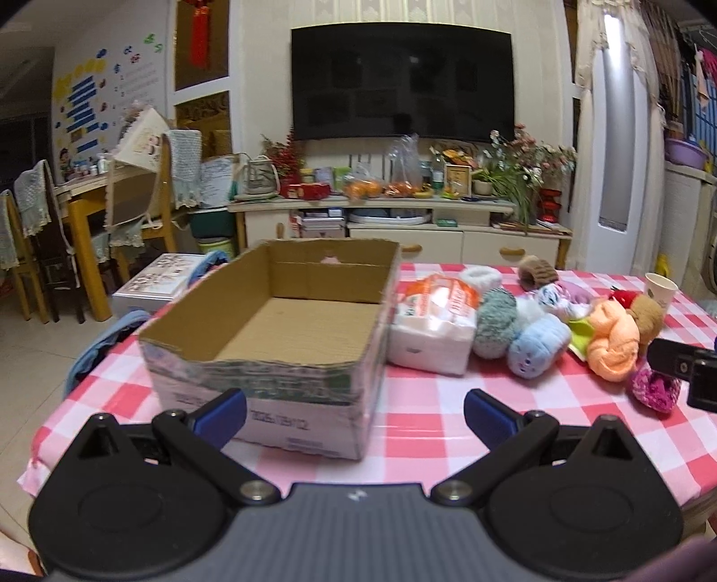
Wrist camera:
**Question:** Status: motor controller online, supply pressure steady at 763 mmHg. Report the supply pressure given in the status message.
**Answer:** 763 mmHg

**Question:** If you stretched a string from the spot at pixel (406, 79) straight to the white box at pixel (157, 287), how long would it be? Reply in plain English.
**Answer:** Somewhere around 154.4 centimeters.

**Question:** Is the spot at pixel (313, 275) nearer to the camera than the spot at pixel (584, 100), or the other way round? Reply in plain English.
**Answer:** The spot at pixel (313, 275) is nearer the lens.

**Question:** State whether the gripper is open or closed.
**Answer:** The gripper is open, with its two jaws spread apart.

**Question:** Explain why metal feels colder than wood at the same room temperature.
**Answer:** Metal conducts heat away from your skin faster than wood does.

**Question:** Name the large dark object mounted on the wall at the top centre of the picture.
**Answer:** It is a flat-screen television.

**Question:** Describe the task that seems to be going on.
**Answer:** The gripper seems to be about to move the soft, colourful items on the table into the empty box.

